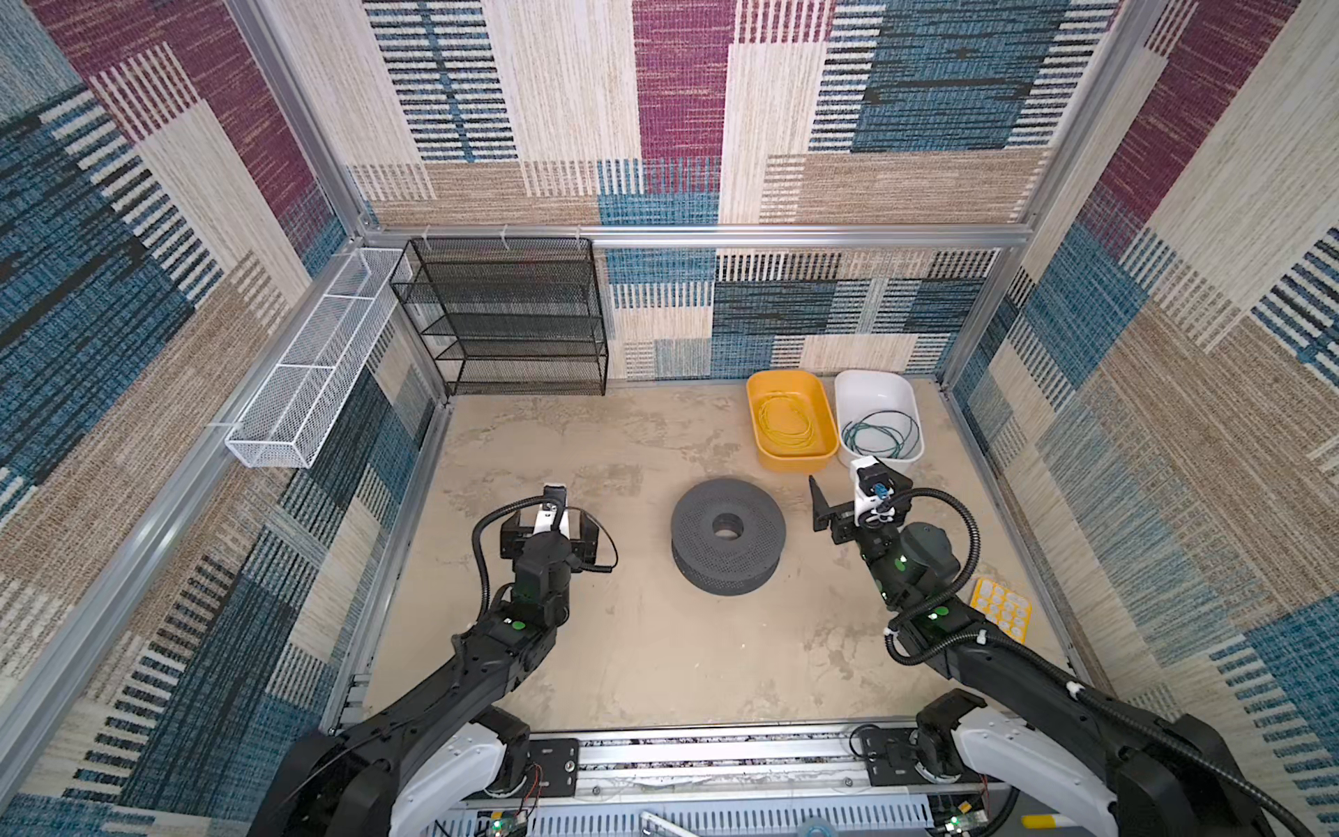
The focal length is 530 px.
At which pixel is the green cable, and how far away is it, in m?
(881, 434), 1.136 m
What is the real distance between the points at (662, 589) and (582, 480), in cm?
28.4
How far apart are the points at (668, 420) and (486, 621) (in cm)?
63.4
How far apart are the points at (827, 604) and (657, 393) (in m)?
0.594
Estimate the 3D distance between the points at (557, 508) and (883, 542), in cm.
42.3
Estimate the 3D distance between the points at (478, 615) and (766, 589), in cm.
48.2
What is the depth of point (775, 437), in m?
1.118
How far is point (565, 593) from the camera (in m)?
0.690
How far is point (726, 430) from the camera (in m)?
1.153
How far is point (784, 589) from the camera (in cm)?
92.0
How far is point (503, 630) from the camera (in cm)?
61.6
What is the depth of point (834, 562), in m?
0.946
